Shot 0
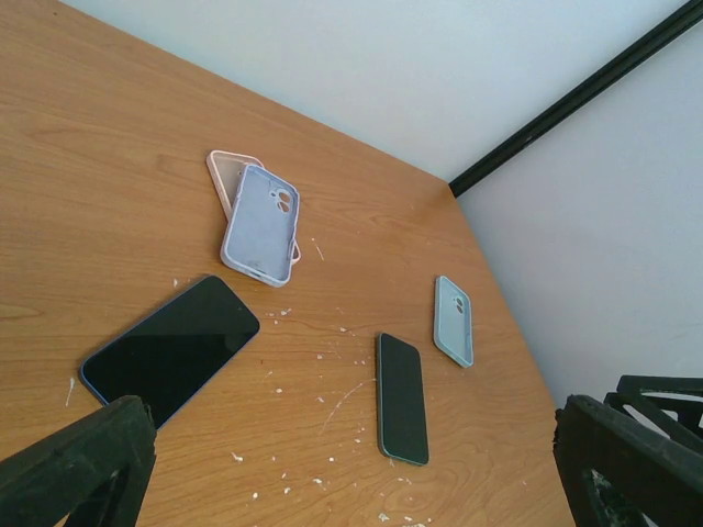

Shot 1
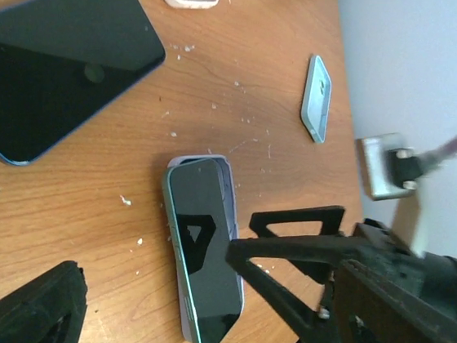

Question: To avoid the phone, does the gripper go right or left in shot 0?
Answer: right

